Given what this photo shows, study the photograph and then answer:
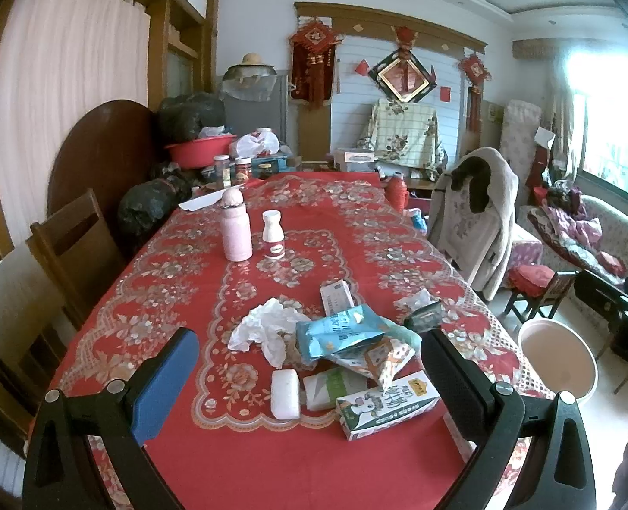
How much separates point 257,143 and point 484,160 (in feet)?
3.894

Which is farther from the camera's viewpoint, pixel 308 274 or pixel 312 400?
pixel 308 274

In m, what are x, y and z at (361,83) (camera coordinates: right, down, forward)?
(0.548, -1.958, 2.545)

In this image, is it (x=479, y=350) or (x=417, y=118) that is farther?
(x=417, y=118)

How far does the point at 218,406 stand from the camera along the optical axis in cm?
29.2

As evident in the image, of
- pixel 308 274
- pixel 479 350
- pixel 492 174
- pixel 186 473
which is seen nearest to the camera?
pixel 186 473

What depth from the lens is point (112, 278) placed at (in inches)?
34.09

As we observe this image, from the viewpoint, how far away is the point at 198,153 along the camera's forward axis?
1349 millimetres

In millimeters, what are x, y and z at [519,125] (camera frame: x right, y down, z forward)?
(2699, -1712, 2401)

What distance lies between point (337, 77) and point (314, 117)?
0.556 m

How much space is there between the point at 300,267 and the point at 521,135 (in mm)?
3681

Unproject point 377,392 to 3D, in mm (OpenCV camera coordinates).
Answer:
(76, 162, 277)

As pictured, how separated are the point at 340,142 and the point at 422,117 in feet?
3.522

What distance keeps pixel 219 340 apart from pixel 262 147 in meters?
1.286

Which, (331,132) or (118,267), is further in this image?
(331,132)

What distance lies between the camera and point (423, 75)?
250.5 cm

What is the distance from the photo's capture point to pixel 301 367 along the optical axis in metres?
0.353

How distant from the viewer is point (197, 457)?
0.728ft

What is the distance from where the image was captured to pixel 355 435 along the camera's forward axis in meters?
0.243

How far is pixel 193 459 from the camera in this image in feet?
0.715

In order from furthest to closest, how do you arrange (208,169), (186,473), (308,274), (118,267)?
(208,169) → (118,267) → (308,274) → (186,473)

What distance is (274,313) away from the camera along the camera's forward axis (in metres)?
0.432

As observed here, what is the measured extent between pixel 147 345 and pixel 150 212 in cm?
75.2
